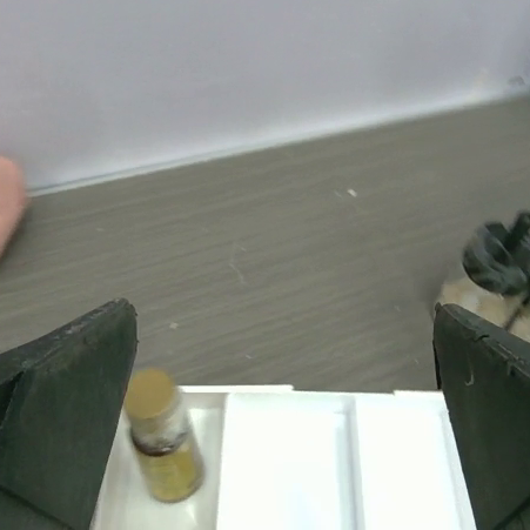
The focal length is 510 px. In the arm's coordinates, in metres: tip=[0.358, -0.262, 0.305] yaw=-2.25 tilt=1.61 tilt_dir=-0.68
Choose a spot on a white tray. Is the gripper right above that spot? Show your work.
White tray: pixel (328, 460)
Going straight down, the gripper lands: below the picture
Gap right in the picture ≈ 0.055 m
Gap up in the picture ≈ 0.059 m
Picture right, in the arm's axes = (cos(yaw), sin(yaw)) = (cos(-2.25), sin(-2.25)) = (-0.628, -0.778)
Picture up, in the arm's axes = (-sin(yaw), cos(yaw)) = (0.778, -0.628)
Move = gap right * picture right + gap up * picture up = 0.055 * (-0.628, -0.778) + 0.059 * (0.778, -0.628) = (0.011, -0.080) m
New position = tip + move = (0.358, -0.262) + (0.011, -0.080) = (0.369, -0.342) m
Distance to move = sqrt(0.011^2 + (-0.080)^2) = 0.081 m
Lined up (within 0.02 m)? 0.081 >= 0.02, so no
